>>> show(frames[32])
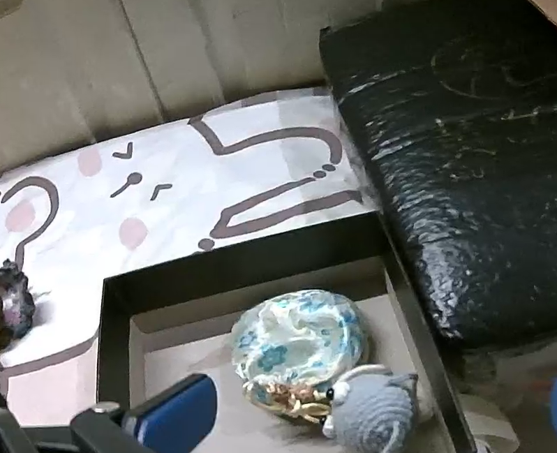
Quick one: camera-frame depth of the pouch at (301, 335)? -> ~336 mm
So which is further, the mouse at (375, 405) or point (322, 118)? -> point (322, 118)
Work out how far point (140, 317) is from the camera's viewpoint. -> ~374 mm
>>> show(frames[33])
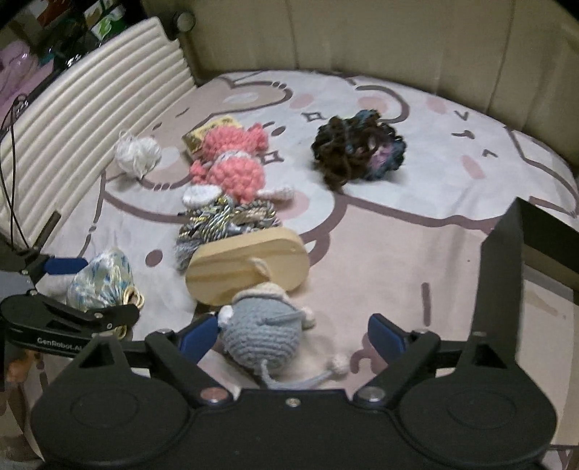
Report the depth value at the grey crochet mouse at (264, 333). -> ~147 mm
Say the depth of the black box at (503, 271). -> ~152 mm
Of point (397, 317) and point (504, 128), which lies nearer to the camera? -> point (397, 317)
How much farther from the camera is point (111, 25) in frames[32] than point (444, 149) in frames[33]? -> 201 mm
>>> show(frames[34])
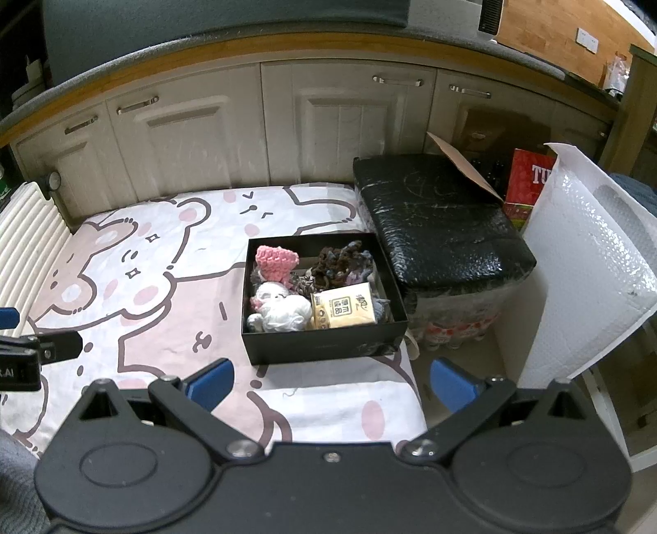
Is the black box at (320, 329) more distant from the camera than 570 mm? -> no
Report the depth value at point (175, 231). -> ~568 mm
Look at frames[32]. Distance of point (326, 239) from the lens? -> ~355 mm
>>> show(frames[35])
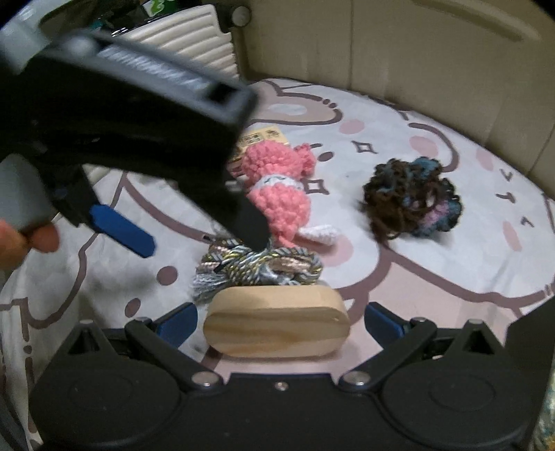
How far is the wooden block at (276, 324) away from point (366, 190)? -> ~150 mm
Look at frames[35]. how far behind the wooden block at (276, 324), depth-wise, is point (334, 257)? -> ~68 mm
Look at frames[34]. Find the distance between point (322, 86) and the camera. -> ~507 mm
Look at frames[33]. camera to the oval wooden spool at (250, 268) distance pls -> ~187 mm
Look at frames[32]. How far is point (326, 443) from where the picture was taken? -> ~305 mm
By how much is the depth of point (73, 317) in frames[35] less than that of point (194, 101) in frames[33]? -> 244 mm
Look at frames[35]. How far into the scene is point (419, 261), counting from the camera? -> ~208 mm
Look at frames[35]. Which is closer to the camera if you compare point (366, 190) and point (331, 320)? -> point (331, 320)
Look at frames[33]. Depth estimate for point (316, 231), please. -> ~238 mm
